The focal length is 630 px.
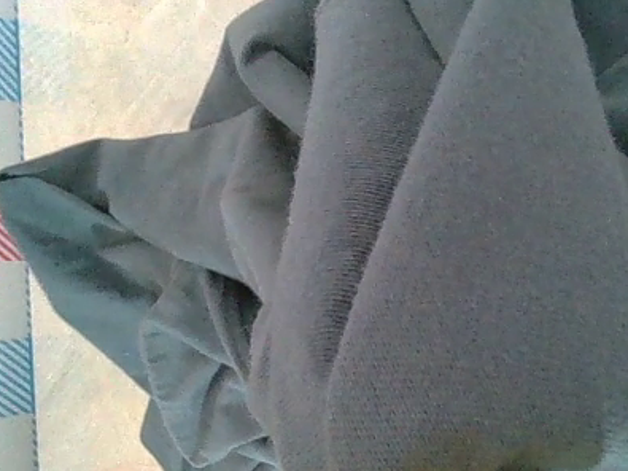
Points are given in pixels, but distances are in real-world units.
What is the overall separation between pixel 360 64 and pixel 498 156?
0.031 metres

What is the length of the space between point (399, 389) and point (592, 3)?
0.142m

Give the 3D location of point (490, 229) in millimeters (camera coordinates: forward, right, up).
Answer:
(72, 21, 1)

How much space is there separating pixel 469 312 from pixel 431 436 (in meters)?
0.014

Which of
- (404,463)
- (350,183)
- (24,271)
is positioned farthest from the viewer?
(24,271)

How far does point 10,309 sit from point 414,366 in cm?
73.6

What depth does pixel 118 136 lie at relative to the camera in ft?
1.600

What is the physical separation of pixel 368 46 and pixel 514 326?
0.171ft

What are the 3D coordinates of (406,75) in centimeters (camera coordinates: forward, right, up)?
(9.5, 1.4, 2.4)

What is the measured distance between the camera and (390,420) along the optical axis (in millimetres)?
67

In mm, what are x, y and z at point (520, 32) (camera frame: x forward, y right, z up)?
(82, 27, 27)

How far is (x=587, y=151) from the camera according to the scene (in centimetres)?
7.5

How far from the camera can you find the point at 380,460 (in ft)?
0.217

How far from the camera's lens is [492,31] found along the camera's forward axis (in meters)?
0.083

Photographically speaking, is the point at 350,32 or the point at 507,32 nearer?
the point at 507,32

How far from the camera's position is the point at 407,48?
9.8 centimetres

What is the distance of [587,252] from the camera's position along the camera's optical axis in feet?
0.229

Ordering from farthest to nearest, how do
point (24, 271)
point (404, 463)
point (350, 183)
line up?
1. point (24, 271)
2. point (350, 183)
3. point (404, 463)

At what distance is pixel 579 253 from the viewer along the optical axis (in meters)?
0.070

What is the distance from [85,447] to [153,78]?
0.332 meters

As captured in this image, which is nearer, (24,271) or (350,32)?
(350,32)

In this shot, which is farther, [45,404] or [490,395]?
[45,404]

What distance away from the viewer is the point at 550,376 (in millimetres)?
66
